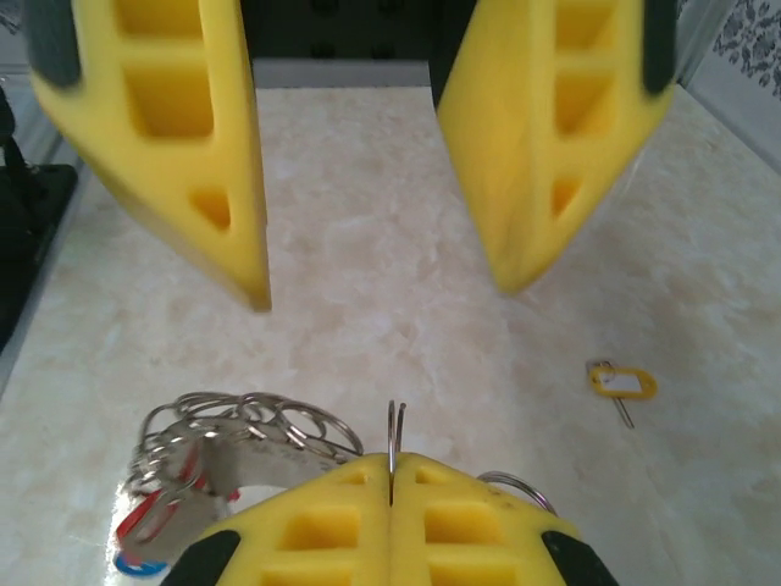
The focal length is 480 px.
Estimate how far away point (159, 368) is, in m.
0.316
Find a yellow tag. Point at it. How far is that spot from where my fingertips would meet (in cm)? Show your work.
Where the fingertips would meet: pixel (394, 479), depth ≈ 9.3 cm
Yellow tag: pixel (616, 383), depth ≈ 32.7 cm
Forward = object depth − fingertip depth = 32.7 − 9.3 = 23.4 cm
Right of the fingertips ≈ 15.4 cm
Down from the fingertips ≈ 2.3 cm
Straight-line distance = √(forward² + right² + down²) = √(23.4² + 15.4² + 2.3²) = 28.1 cm
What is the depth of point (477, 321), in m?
0.359
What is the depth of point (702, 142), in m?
0.550
